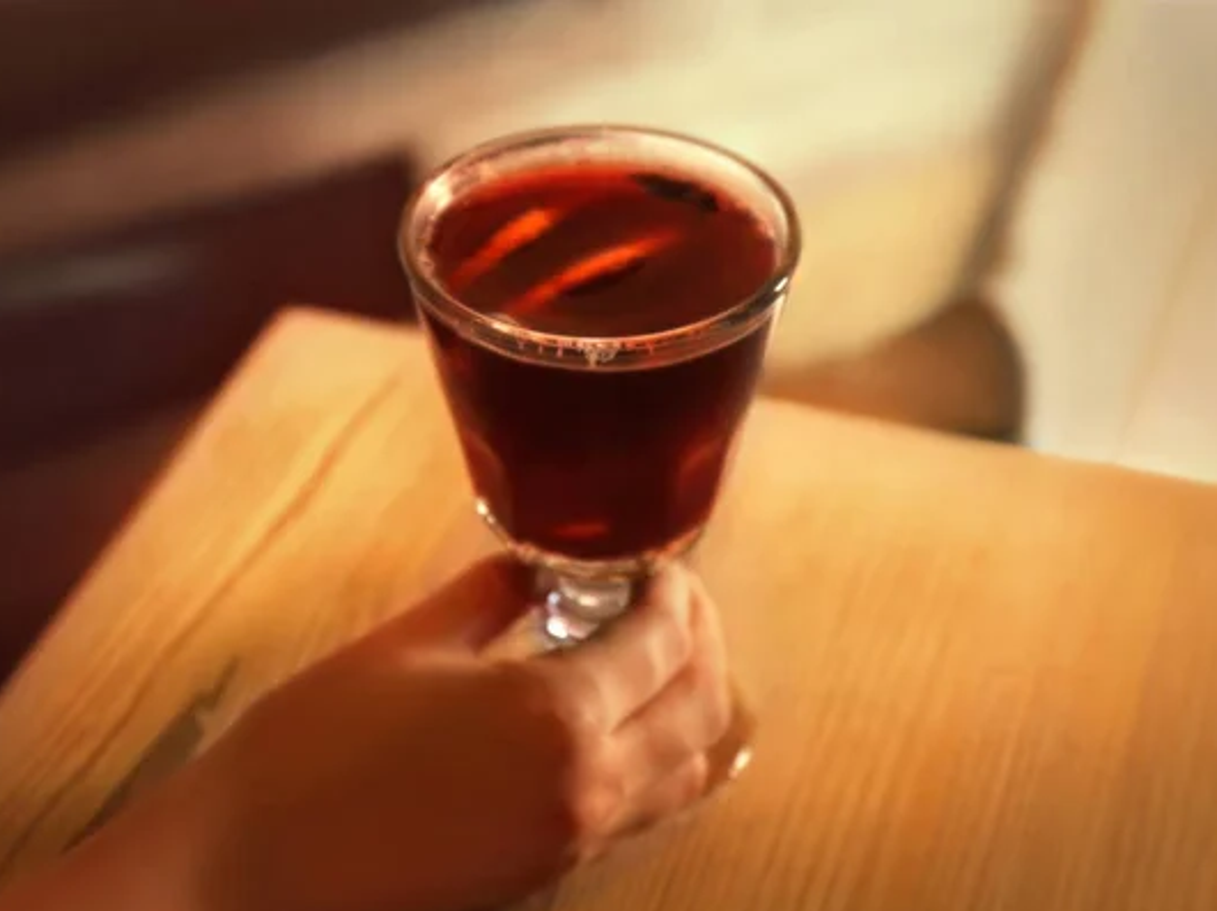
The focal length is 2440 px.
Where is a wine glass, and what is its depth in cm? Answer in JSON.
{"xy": [611, 379], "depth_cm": 48.8}
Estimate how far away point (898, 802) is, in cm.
50.9
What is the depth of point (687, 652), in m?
0.521
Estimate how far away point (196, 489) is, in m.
0.596
